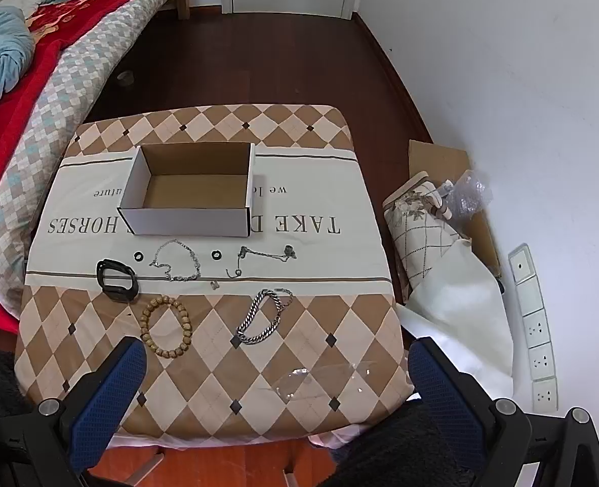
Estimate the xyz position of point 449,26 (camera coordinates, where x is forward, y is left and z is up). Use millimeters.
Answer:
(896, -601, 842)

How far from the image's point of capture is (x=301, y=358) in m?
0.38

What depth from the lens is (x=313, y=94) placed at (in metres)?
1.35

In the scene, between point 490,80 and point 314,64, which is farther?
point 314,64

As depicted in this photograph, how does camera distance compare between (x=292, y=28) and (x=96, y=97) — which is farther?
(x=292, y=28)

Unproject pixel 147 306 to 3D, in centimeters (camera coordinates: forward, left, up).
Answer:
(37.4, 20.0, -8.4)

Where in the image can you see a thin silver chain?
(177,260)

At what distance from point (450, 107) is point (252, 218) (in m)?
0.98

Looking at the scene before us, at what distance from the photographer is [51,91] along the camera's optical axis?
54.7cm

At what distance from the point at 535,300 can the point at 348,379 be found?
620 mm

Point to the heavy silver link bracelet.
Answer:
(261, 316)

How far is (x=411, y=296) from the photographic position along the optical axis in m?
0.75

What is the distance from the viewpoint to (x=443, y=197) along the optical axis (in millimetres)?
877

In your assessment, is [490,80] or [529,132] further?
[490,80]

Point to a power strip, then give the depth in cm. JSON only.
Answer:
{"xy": [532, 310], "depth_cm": 64.3}

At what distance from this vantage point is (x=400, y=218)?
2.692 ft

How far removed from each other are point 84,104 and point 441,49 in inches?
49.81

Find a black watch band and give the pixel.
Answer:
(117, 280)

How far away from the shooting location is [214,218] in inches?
15.75

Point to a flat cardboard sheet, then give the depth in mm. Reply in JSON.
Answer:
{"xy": [446, 158], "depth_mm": 890}

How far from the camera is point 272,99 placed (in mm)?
1300

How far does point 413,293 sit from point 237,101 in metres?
1.08

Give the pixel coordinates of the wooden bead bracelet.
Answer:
(167, 328)
